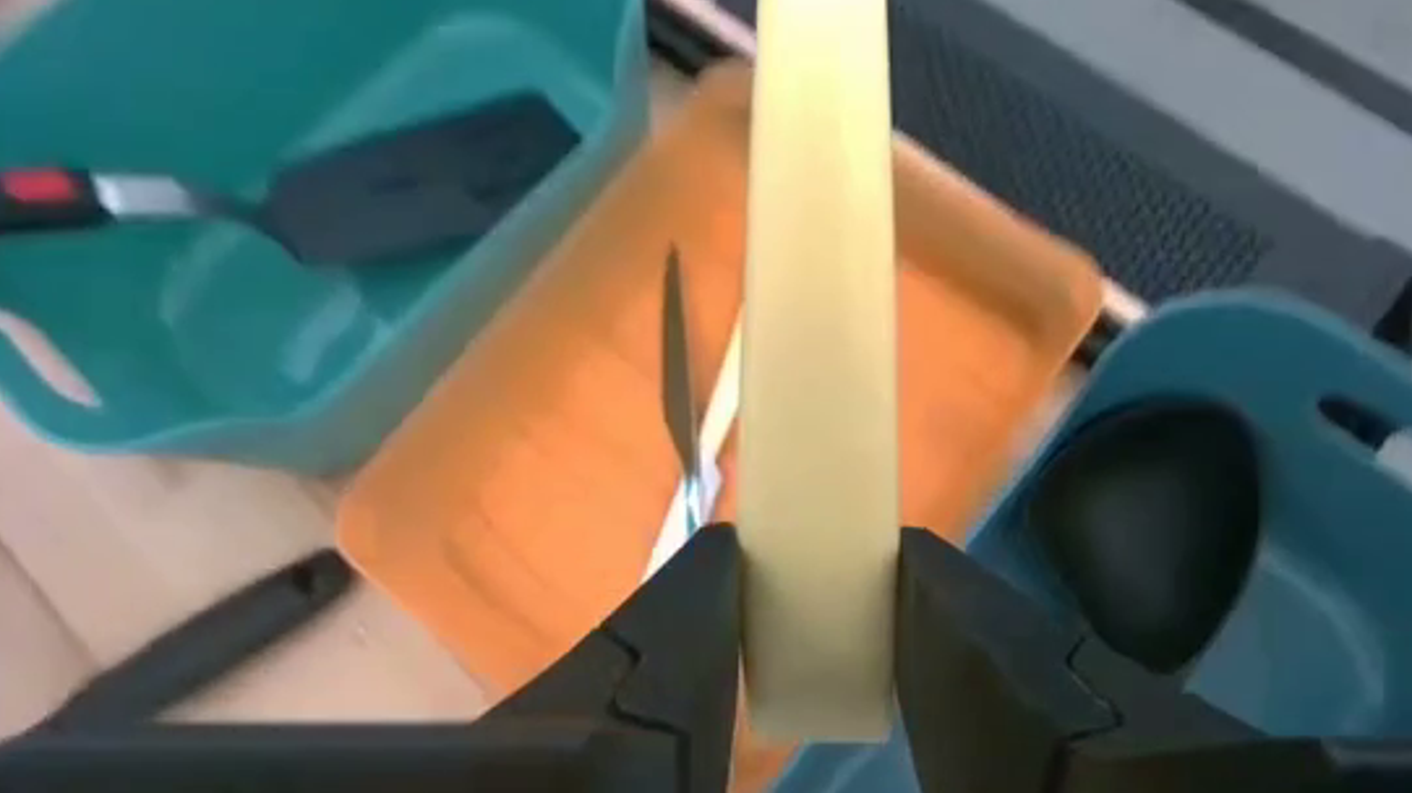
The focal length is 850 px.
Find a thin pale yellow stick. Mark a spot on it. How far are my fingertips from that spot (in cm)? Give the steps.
Where the fingertips would meet: pixel (832, 562), depth: about 10.9 cm
Thin pale yellow stick: pixel (818, 376), depth: about 10.3 cm
Ahead = object depth - fingertip depth = 10.3 - 10.9 = -0.6 cm
Right of the fingertips: about -0.2 cm
Down from the fingertips: about -2.4 cm
Total distance = sqrt(ahead^2 + right^2 + down^2) = sqrt((-0.6)^2 + (-0.2)^2 + (-2.4)^2) = 2.5 cm
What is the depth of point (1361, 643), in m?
0.317
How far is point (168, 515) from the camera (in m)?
0.388
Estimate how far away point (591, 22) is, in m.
0.381
